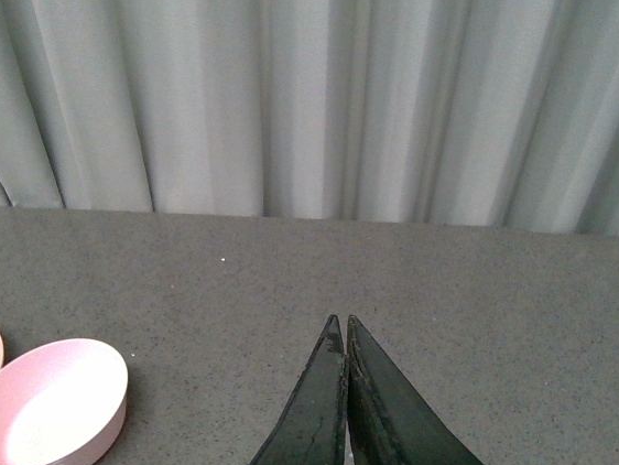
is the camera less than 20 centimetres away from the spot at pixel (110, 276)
Nope.
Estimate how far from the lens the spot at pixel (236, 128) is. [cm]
About 61.0 centimetres.
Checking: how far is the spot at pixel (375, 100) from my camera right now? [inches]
About 24.6 inches.
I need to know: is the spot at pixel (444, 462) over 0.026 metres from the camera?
Yep.
